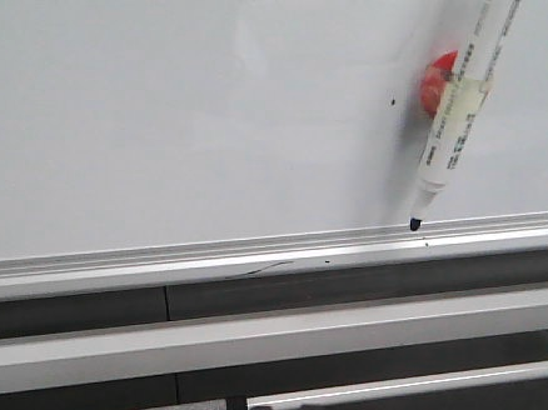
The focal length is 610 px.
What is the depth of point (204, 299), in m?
0.31
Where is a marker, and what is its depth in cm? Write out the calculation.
Position in the image: (467, 88)
Edge pixels: (439, 106), (473, 118)
Size in the image = sqrt((473 - 439)^2 + (118 - 106)^2) = 36 px
Actual size ≈ 1.4 cm
Distance from the camera = focal length * actual size / size in the image = 610 * 1.4 / 36 = 23.7 cm
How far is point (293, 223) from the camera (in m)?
0.29
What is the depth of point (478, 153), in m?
0.28
